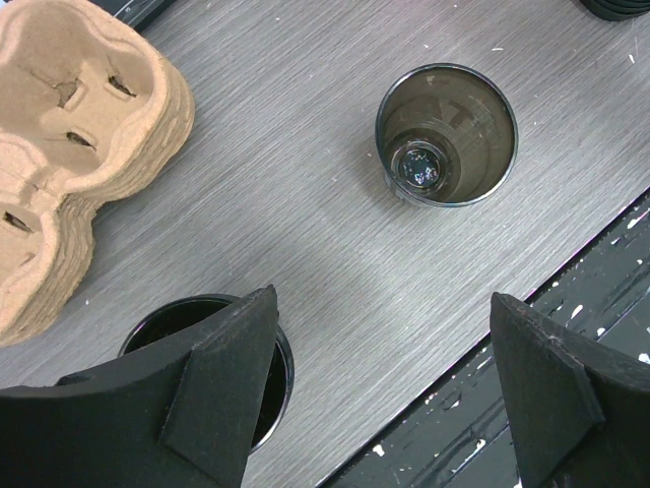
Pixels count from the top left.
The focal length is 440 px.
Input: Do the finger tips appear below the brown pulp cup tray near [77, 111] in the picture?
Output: Yep.
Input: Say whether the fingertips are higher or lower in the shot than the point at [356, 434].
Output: Higher.
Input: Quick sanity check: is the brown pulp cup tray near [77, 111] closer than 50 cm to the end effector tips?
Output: Yep.
